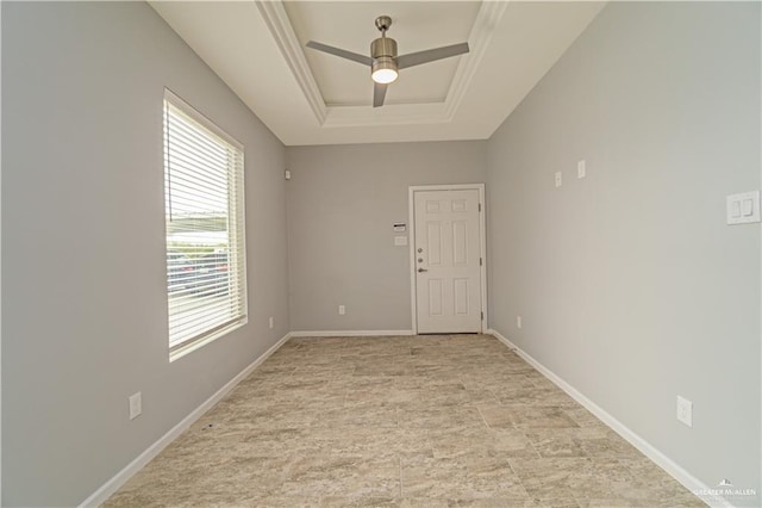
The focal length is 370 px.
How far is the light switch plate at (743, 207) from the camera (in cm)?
147.0
